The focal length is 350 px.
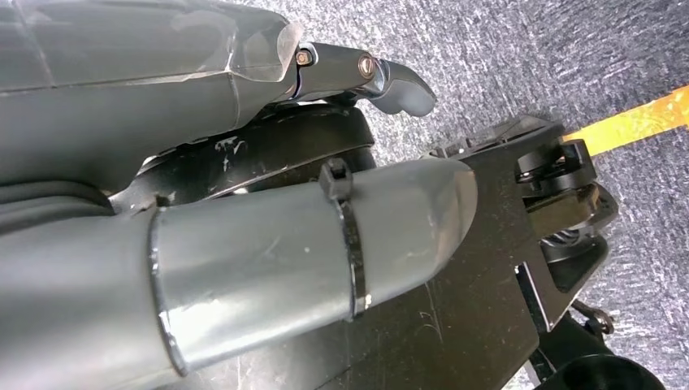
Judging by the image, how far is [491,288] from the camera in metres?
0.149

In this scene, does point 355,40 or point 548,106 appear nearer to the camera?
point 548,106

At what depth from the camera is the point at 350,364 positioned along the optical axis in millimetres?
115

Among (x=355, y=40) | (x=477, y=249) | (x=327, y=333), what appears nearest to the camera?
(x=327, y=333)

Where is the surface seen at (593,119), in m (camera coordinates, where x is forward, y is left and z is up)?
(0.554, -0.396, 0.117)

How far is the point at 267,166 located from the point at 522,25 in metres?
0.622

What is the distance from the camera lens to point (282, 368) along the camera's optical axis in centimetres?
10.8

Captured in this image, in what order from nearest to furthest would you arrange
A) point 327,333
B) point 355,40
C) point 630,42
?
point 327,333 < point 630,42 < point 355,40

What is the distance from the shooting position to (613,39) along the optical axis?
0.519 meters

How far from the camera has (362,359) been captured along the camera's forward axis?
0.384 ft

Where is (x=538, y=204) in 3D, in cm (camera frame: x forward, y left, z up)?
(18.9, -10.5, -0.7)

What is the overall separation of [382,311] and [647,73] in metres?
0.616

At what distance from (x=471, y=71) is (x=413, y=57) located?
0.385 feet

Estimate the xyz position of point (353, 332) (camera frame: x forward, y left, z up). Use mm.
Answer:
(117, -3, -47)

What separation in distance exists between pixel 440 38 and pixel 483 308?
61.6 centimetres

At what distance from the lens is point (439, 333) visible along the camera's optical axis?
13.2cm

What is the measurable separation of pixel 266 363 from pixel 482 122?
63.2 centimetres

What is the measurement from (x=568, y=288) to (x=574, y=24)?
1.746 ft

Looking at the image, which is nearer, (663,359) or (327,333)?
(327,333)

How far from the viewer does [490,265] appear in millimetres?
151

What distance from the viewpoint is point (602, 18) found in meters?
0.521

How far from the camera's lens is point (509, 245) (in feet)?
0.522

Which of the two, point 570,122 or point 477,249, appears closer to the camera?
point 477,249
